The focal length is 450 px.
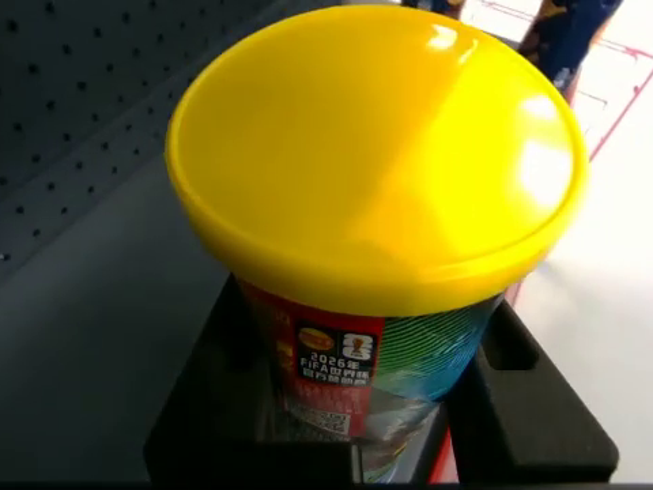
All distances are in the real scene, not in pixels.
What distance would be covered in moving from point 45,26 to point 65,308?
18.0cm

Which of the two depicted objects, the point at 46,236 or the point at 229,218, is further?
the point at 46,236

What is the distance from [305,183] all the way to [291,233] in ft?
0.034

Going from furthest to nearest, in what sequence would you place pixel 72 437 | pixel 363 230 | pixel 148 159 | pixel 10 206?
pixel 148 159
pixel 10 206
pixel 72 437
pixel 363 230

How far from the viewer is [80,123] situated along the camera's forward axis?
0.324 m

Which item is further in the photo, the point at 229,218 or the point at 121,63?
the point at 121,63

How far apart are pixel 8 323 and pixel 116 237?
9.1 cm

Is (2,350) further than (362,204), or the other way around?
(2,350)

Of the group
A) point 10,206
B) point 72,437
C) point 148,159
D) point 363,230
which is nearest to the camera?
point 363,230

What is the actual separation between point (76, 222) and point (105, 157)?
5.7 cm

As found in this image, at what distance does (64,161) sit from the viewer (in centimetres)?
32.5

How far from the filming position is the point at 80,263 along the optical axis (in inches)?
12.85

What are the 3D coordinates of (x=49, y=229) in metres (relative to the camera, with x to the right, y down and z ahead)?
(-0.208, -0.012, 0.333)

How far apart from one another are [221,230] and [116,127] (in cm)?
33.8

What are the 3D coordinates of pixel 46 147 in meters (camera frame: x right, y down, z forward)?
(-0.193, -0.067, 0.307)

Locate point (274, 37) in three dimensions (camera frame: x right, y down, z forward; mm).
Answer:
(-11, -43, 93)

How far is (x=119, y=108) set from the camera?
35.1 centimetres

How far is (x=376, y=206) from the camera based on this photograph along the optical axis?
6.6cm

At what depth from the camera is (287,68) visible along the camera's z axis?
8.8 centimetres

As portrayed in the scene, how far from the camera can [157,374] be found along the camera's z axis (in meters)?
0.277

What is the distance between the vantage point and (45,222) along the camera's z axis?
1.078 feet

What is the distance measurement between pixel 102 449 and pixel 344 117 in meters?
0.254

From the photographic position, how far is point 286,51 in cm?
9.1
